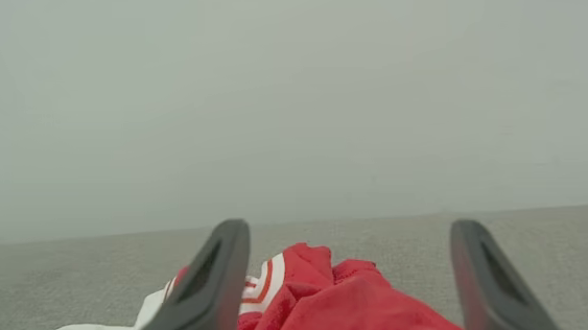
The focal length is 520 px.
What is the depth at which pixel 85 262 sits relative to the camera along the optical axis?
49.9 centimetres

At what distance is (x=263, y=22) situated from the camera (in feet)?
2.088

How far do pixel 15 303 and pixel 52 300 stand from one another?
0.037 m

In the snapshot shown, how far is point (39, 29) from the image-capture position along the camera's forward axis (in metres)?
0.710

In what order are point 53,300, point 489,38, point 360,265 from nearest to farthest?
point 360,265, point 53,300, point 489,38

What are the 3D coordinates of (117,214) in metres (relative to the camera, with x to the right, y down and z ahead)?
(-0.264, 0.076, 0.787)

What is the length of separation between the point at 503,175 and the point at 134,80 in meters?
0.500

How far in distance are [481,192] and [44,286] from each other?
20.01 inches

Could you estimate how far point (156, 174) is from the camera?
29.41 inches

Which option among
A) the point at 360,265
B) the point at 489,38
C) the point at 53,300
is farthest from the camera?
the point at 489,38

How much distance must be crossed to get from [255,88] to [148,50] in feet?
0.476

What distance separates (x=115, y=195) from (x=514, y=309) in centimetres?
76.2

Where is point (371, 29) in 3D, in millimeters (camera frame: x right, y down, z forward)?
(92, -160, 611)

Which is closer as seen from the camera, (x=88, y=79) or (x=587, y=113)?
(x=587, y=113)

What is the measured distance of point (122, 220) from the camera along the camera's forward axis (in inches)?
31.08

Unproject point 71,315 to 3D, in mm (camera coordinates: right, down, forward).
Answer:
(-171, 117, 398)

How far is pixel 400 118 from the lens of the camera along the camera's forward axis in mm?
639

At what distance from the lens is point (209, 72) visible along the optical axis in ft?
2.214

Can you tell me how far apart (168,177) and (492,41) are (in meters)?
0.467

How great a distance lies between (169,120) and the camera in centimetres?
71.2

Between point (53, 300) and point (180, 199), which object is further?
point (180, 199)

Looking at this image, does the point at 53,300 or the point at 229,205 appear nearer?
the point at 53,300

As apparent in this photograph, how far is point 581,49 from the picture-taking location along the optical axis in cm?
56.3
